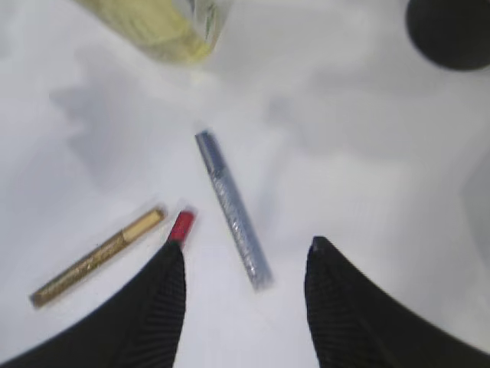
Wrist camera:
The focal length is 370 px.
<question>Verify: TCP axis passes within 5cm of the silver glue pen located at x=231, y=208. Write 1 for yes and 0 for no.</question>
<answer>0</answer>
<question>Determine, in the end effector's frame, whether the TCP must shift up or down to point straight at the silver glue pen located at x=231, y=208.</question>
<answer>Down.</answer>
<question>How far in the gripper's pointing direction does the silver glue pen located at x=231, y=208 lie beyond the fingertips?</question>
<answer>147mm.</answer>
